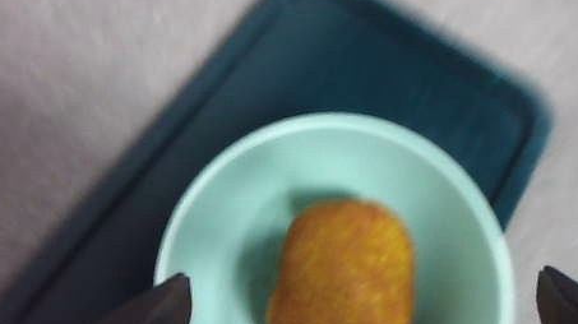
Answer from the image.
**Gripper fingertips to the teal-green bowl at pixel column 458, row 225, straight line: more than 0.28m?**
No.

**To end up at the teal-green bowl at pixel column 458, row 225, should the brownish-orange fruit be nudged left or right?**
Right.

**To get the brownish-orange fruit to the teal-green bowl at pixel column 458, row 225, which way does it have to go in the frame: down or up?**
Up.

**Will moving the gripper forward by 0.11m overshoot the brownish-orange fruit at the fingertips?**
Yes.

